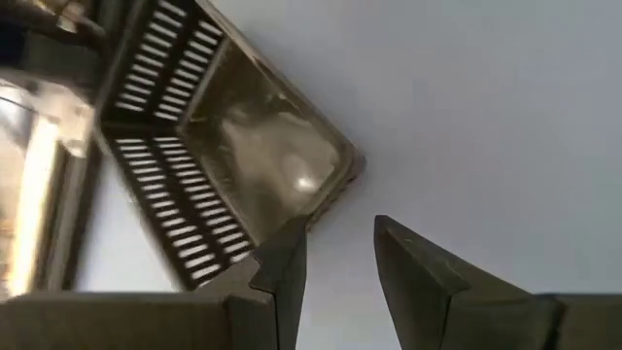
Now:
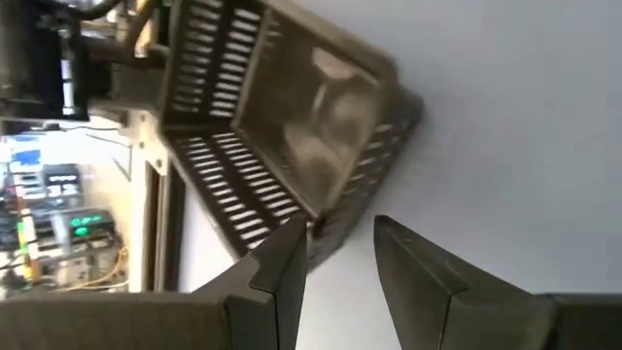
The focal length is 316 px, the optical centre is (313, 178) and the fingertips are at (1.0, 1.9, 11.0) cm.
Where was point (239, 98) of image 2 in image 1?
[188, 104]
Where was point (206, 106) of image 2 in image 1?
[152, 107]
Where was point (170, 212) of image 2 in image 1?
[78, 199]
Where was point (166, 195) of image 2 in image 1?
[77, 177]
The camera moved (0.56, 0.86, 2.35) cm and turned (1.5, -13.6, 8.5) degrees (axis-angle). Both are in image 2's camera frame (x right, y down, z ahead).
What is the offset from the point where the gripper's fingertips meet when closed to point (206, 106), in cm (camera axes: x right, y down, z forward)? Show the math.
Match in image 1: (152, 107)
Lens distortion: too large to triangulate
Depth ≈ 19.6 cm
Right of the camera = (x − centre x) × depth / focal length = (206 − 313) × 19.6 / 316 = -6.6 cm
Down from the camera = (y − centre y) × depth / focal length = (106 − 178) × 19.6 / 316 = -4.5 cm
From the fingertips = (right, down, depth) − fingertips = (-6.6, -4.5, 19.6) − (1.0, 1.9, 11.0) = (-7.6, -6.4, 8.6) cm
Between the fingers? no
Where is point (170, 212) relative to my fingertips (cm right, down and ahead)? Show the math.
Match in image 1: (78, 199)
Lens distortion: too large to triangulate
Depth ≈ 32.5 cm
Right of the camera = (x − centre x) × depth / focal length = (170 − 313) × 32.5 / 316 = -14.7 cm
Down from the camera = (y − centre y) × depth / focal length = (212 − 178) × 32.5 / 316 = 3.5 cm
From the fingertips = (right, down, depth) − fingertips = (-14.7, 3.5, 32.5) − (1.0, 1.9, 11.0) = (-15.7, 1.6, 21.5) cm
Between the fingers? no
